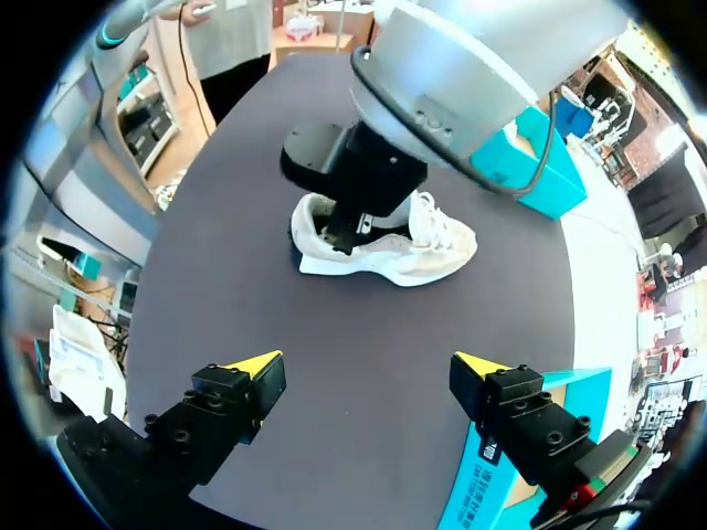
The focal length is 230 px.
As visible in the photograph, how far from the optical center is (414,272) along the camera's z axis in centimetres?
32.9

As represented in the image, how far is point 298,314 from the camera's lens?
0.325m

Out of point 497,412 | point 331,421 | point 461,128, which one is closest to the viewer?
point 497,412

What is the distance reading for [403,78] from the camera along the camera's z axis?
80mm

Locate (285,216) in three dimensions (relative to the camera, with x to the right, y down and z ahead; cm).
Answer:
(-14.0, -9.2, 36.6)

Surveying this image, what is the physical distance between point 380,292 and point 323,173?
0.736 feet

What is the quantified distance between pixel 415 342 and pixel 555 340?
0.356 metres

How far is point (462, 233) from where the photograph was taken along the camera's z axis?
1.111 ft

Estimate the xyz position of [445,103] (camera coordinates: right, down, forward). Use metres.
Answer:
(0.036, -0.078, 0.083)

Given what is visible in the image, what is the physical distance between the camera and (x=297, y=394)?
0.951ft

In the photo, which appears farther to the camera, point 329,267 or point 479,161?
point 479,161

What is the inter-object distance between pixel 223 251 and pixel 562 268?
2.471ft

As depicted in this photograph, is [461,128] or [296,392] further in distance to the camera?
[296,392]

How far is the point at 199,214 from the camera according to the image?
1.117 feet

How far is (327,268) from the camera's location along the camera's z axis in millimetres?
334

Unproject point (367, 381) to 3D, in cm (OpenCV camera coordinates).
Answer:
(-0.2, 16.0, 31.2)

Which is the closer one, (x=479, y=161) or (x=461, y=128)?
(x=461, y=128)

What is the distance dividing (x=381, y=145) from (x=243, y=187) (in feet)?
1.135

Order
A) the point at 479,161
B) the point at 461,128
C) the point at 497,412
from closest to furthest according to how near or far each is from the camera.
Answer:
the point at 497,412 < the point at 461,128 < the point at 479,161

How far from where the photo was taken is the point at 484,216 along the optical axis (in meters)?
0.439

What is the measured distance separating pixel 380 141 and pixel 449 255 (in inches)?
9.07

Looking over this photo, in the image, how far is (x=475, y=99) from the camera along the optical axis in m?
0.077

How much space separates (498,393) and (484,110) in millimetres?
121
